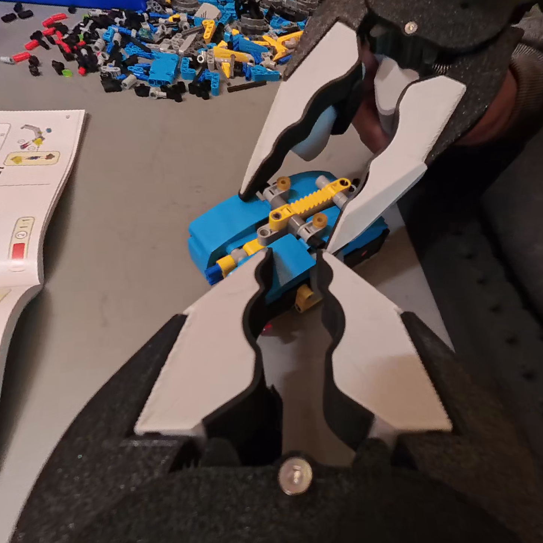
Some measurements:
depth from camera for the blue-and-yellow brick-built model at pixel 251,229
around 16.9 centimeters

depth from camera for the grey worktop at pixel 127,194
around 24.9 centimeters

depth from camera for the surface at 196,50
around 37.3 centimeters

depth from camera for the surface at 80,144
around 27.7 centimeters

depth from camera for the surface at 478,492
around 4.8 centimeters

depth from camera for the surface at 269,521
around 4.5 centimeters

